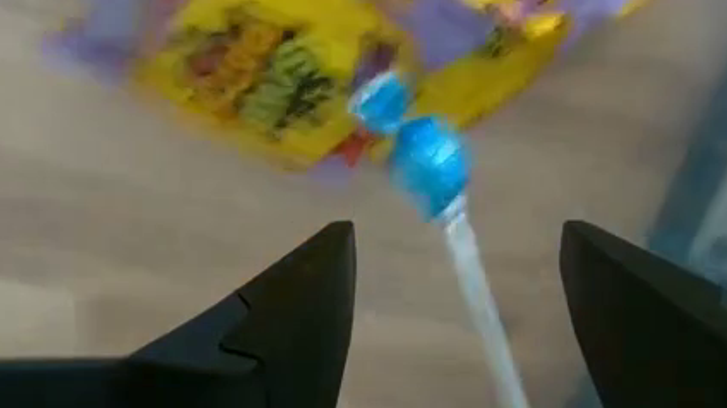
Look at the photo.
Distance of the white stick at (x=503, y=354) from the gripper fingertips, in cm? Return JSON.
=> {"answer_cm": 13.9}
